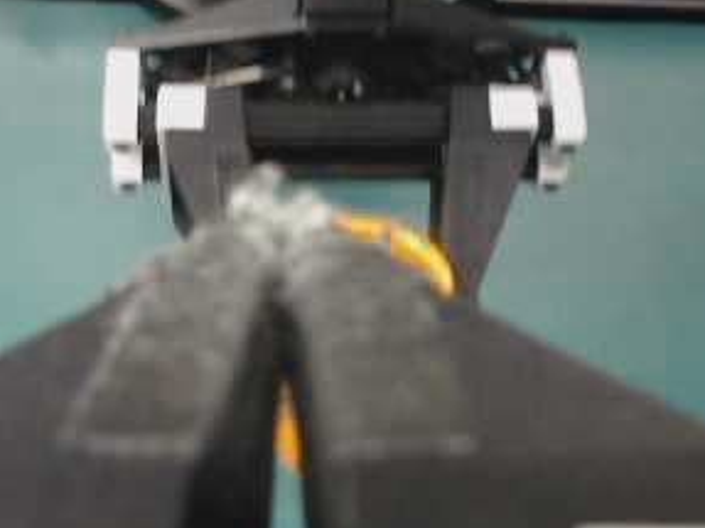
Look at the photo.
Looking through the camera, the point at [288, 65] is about 41.6 cm away.
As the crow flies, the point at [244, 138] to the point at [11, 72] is 31.1 cm.
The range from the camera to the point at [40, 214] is 59.9 cm.
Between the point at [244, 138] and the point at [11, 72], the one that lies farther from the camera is the point at [11, 72].
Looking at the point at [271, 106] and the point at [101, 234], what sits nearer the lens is the point at [271, 106].
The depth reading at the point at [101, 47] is 71.1 cm.
